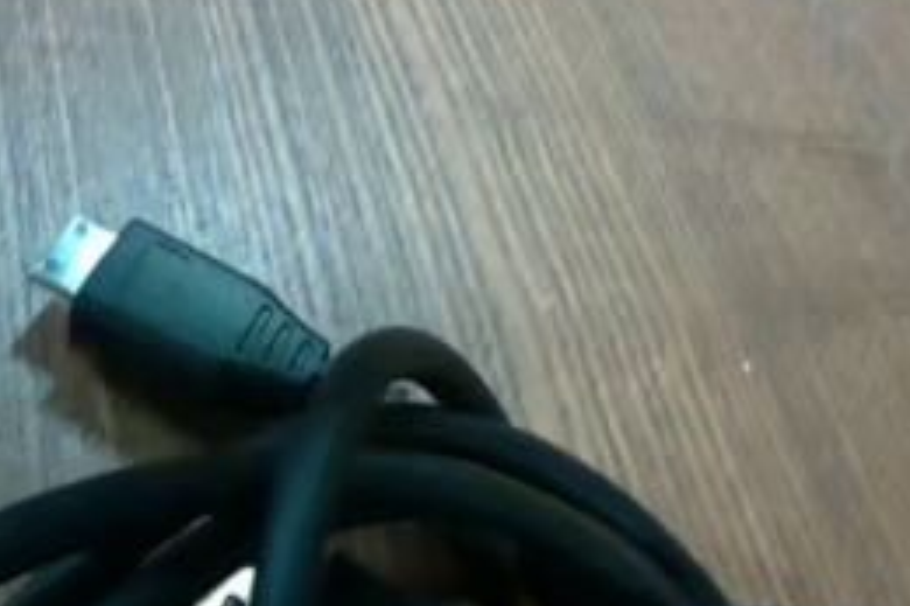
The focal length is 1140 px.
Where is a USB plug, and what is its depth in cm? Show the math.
Position in the image: (183, 324)
Endpoints: (144, 381), (208, 260)
Size in pixels = √((208 - 144)² + (381 - 260)²) = 137 px
Actual size ≈ 1.6 cm
Depth = focal length · actual size / size in pixels = 1140 · 1.6 / 137 = 13.3 cm
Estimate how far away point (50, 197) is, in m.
0.145
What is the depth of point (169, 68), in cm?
16.4
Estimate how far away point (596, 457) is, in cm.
15.0
